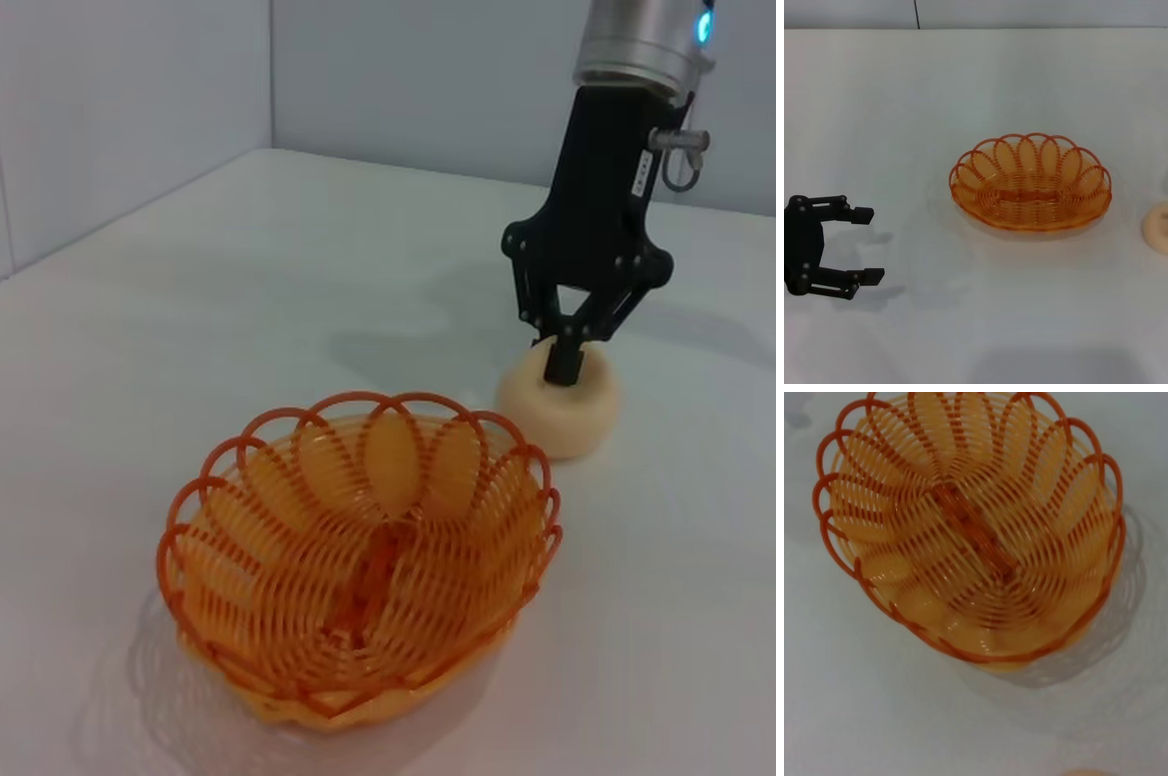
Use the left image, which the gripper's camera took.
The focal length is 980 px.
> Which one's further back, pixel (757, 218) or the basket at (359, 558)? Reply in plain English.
It would be pixel (757, 218).
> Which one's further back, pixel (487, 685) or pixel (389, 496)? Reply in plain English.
It would be pixel (389, 496).
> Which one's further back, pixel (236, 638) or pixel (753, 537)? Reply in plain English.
It would be pixel (753, 537).
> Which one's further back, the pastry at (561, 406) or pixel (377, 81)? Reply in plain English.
It would be pixel (377, 81).
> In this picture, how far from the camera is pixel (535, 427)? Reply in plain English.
Close to 43.9cm.
